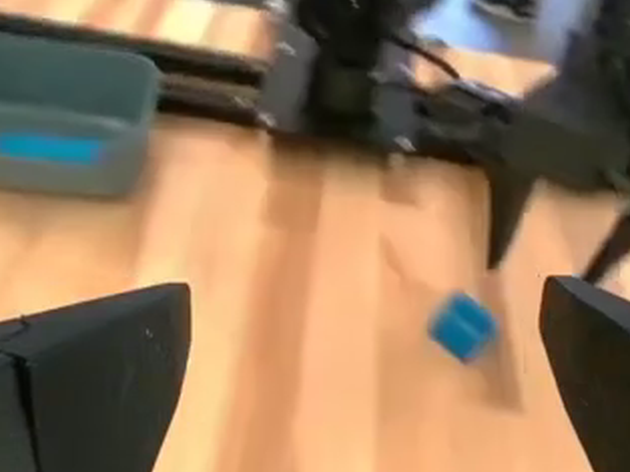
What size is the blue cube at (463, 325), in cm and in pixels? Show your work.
True size ≈ 3.4 cm
Endpoints: (445, 348), (481, 305)
Size in the image = √((481 − 445)² + (348 − 305)²) = 56 px
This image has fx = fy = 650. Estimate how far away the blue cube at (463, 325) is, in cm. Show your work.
Distance from the camera = focal length × true size / size in the image = 650 × 3.4 / 56 = 39.5 cm
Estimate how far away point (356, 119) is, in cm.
51.4
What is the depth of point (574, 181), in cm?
29.1
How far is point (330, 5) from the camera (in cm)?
45.2
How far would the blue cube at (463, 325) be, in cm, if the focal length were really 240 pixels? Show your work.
Distance from the camera = focal length × true size / size in the image = 240 × 3.4 / 56 = 14.6 cm
